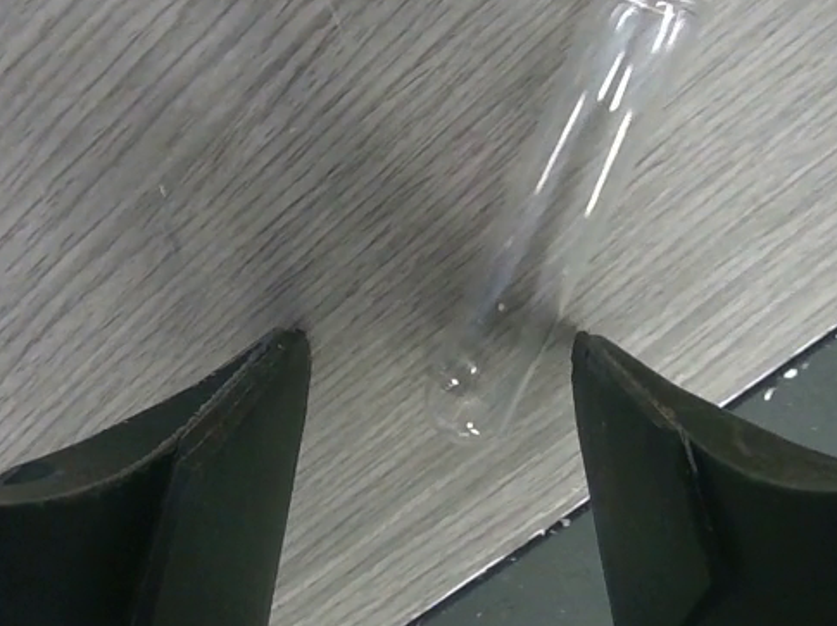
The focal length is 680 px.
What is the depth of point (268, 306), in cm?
14.9
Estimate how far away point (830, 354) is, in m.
0.162
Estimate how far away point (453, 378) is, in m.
0.158
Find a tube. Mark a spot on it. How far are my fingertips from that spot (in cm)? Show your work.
Where the fingertips would meet: pixel (438, 350), depth ~ 14.9 cm
Tube: pixel (634, 31), depth ~ 13.3 cm
Ahead = object depth - fingertip depth = 13.3 - 14.9 = -1.6 cm
Right of the fingertips ~ 3.9 cm
Down from the fingertips ~ -6.5 cm
Total distance = sqrt(ahead**2 + right**2 + down**2) = sqrt((-1.6)**2 + 3.9**2 + (-6.5)**2) = 7.7 cm
